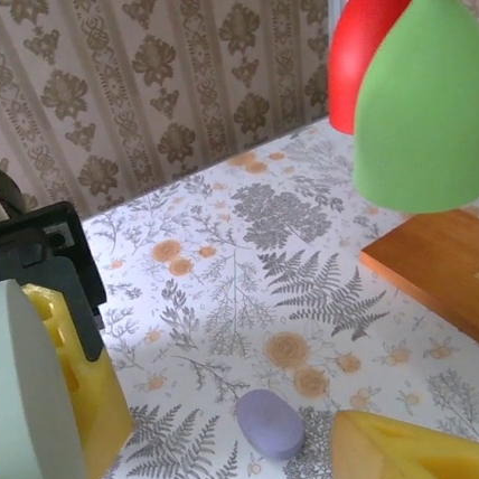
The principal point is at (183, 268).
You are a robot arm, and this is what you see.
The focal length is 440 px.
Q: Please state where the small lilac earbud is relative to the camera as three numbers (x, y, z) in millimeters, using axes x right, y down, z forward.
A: [69, 122, 346]
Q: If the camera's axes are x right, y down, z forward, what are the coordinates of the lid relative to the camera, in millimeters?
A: [-26, 24, 71]
